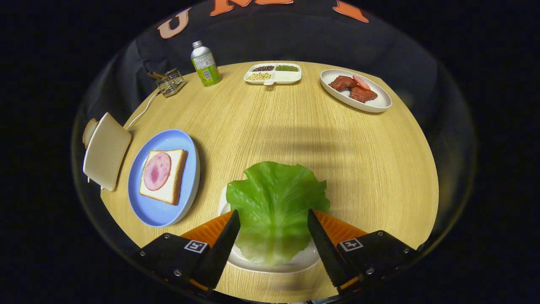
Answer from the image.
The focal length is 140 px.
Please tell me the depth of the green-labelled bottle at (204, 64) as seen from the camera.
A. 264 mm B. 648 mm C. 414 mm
A
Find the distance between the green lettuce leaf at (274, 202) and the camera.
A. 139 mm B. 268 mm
A
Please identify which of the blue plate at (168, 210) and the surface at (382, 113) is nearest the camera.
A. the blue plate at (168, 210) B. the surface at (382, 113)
A
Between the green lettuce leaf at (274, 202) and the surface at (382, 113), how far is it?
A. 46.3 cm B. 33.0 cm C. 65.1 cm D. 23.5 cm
B
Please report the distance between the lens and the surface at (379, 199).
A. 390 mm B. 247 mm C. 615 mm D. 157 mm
D
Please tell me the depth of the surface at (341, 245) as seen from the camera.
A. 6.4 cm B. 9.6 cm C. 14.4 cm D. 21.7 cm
A
